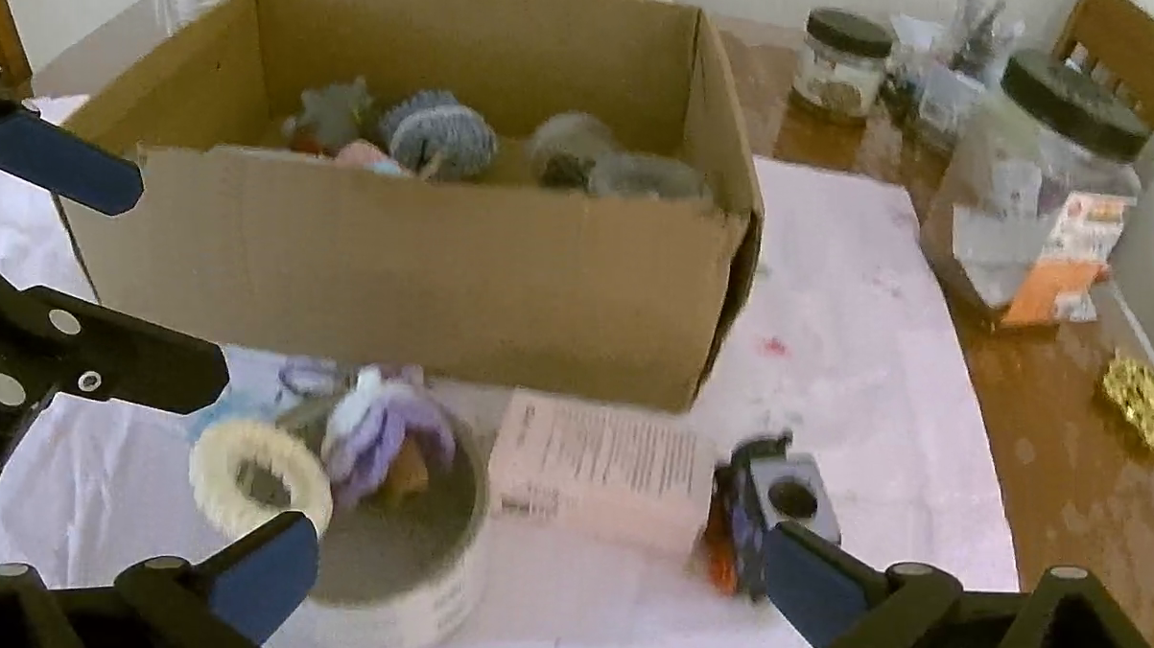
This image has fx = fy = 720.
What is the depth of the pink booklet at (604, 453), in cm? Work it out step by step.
True size ~ 4.6 cm
Edges: (587, 533), (615, 409)
Size in pixels = sqrt((615 - 587)**2 + (533 - 409)**2) = 127 px
Depth = focal length * true size / size in pixels = 720 * 4.6 / 127 = 26.1 cm
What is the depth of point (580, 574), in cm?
24.6
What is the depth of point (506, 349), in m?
0.282
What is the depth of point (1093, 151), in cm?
27.0
